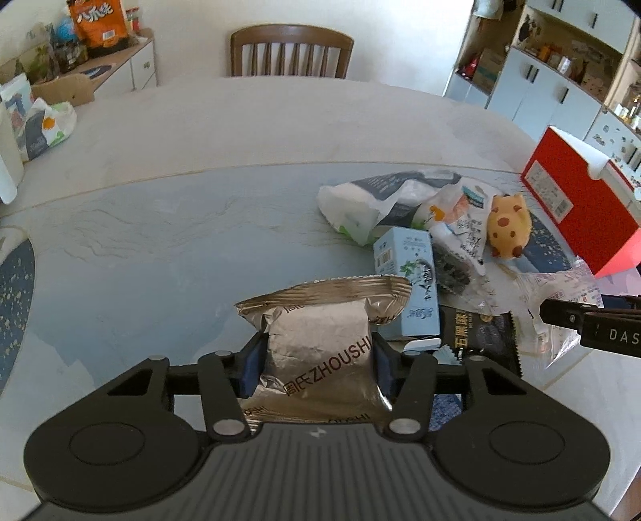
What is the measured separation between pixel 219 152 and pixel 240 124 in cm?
7.3

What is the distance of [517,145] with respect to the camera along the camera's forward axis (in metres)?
0.492

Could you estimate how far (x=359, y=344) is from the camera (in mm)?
127

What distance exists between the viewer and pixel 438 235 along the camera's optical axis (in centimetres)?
24.7

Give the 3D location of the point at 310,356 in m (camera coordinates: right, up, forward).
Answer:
(-0.003, -0.038, 0.126)

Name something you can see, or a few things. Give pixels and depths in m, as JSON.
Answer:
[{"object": "white plastic bag", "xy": [384, 200], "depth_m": 0.200}, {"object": "wooden chair", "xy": [292, 34], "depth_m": 0.837}, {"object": "light blue carton", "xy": [420, 294], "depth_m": 0.179}, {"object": "silver ZHOUSHI snack packet", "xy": [324, 340], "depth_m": 0.129}, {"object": "dark snack packet", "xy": [476, 332], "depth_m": 0.176}, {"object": "yellow plush toy", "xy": [508, 228], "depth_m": 0.238}]

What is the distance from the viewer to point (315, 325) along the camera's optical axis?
0.133m

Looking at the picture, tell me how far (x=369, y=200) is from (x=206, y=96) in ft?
1.213

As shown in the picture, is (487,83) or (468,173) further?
(487,83)

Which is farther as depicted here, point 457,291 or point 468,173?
point 468,173

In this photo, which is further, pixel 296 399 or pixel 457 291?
pixel 457 291

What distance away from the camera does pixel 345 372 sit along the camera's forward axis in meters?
0.123

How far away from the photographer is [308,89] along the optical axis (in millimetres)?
450

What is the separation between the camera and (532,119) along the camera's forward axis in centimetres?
169.3

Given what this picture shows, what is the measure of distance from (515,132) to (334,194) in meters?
0.625

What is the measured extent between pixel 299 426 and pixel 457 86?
3.319 meters

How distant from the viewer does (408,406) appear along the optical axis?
0.068 meters

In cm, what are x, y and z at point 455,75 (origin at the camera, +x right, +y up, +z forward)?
(140.0, 196.3, 236.0)
